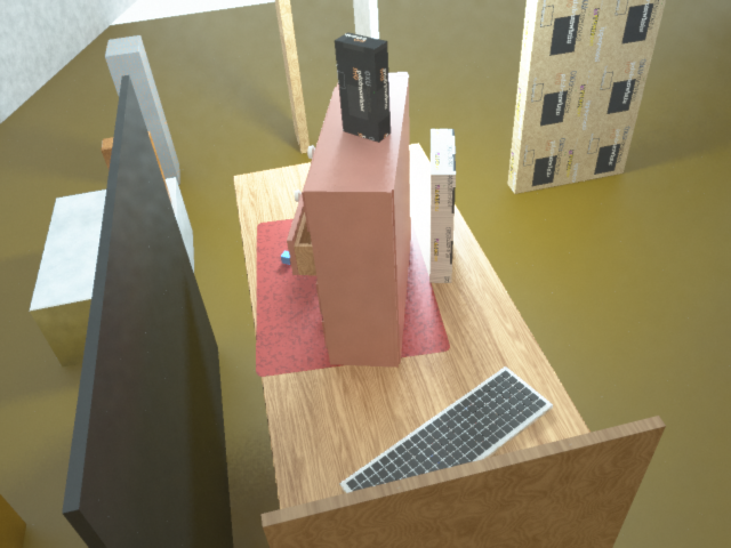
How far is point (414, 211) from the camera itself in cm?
179.4

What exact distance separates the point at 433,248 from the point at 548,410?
1.494 feet

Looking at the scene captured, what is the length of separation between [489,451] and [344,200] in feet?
1.791

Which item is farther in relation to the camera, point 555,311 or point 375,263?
point 555,311

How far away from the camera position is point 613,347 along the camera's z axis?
7.717 ft

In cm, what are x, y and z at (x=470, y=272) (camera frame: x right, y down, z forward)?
(26.3, -0.4, 159.0)

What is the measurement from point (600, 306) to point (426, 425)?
1.518 meters

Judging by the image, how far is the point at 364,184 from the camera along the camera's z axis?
1.092 meters

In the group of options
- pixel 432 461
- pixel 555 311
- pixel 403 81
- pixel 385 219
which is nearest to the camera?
pixel 385 219

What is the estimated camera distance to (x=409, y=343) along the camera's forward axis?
1.425 meters

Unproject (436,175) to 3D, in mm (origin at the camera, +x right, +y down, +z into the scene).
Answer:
(154, -213, 1357)

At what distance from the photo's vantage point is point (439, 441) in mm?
1212

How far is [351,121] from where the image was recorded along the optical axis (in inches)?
47.38

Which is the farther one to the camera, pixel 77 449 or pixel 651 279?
pixel 651 279

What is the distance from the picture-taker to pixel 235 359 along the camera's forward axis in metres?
2.425

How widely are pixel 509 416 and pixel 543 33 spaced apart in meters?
1.906

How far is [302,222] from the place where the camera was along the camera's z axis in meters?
1.267
